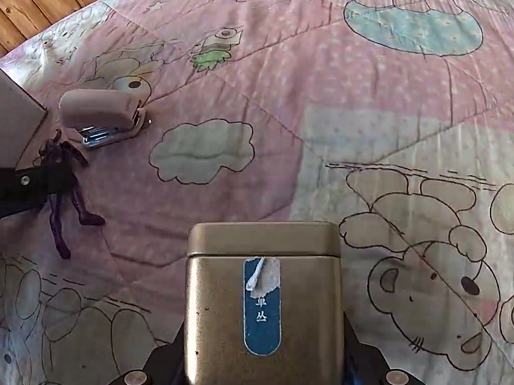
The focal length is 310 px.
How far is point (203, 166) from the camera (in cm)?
16.1
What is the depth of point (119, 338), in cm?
13.9
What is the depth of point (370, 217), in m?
0.13
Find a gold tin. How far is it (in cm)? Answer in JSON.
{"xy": [230, 360], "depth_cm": 8.0}
